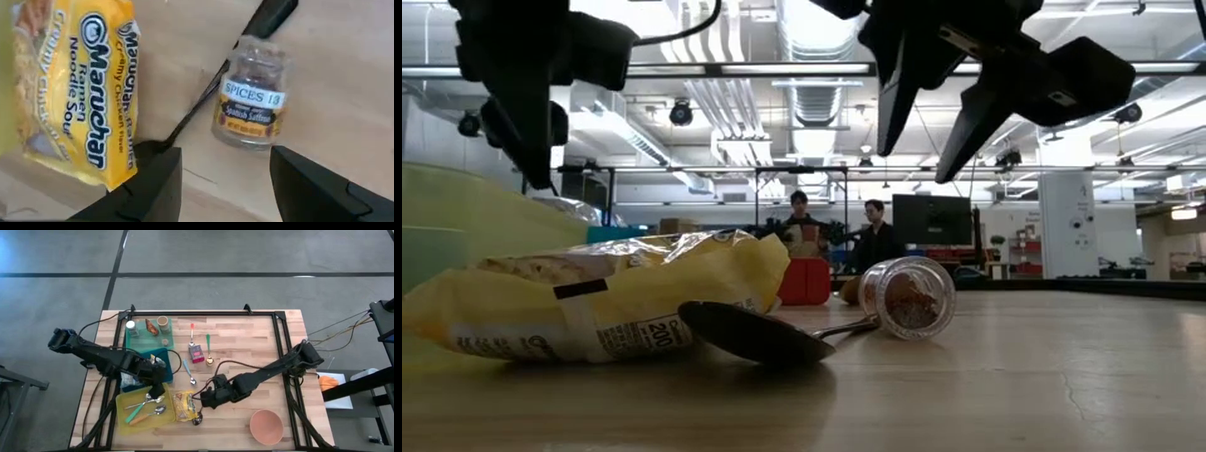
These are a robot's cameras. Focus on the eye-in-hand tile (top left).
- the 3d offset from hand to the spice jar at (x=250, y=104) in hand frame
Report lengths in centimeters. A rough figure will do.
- right by 1 centimetre, up by 1 centimetre, forward by 5 centimetres
